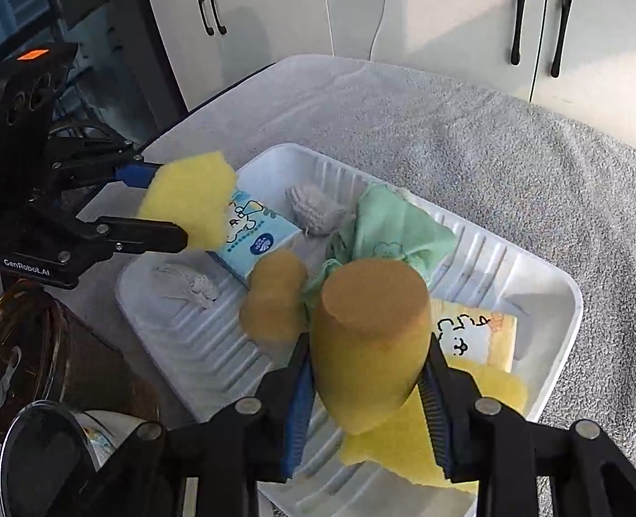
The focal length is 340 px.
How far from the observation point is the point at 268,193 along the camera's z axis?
0.291 metres

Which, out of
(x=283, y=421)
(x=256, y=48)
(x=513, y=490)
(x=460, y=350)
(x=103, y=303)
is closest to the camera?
(x=513, y=490)

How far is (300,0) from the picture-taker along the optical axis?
0.522 metres

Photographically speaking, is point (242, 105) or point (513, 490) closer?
point (513, 490)

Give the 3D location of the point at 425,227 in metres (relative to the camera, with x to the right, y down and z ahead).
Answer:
(0.043, -0.013, 0.134)

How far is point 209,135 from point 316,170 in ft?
0.658

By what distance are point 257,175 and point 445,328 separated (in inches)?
7.80

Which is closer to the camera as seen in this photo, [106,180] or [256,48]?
[106,180]

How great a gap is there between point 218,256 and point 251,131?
206mm

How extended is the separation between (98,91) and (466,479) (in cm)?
228.9

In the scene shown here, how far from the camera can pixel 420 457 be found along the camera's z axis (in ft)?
0.374

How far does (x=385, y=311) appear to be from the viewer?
9.4 centimetres

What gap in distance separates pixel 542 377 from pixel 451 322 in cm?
5.8

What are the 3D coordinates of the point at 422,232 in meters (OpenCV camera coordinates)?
(0.042, -0.011, 0.133)

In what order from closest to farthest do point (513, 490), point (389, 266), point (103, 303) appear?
point (513, 490)
point (389, 266)
point (103, 303)

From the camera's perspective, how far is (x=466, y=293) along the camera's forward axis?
0.204 meters

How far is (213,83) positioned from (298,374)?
105.1 centimetres

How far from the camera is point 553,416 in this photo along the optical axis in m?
0.144

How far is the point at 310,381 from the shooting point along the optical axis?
0.344 ft

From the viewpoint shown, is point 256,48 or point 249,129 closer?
point 249,129

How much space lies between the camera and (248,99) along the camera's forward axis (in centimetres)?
44.0

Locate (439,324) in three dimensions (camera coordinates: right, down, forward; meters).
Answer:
(0.062, 0.035, 0.167)

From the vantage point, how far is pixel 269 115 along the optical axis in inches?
15.49
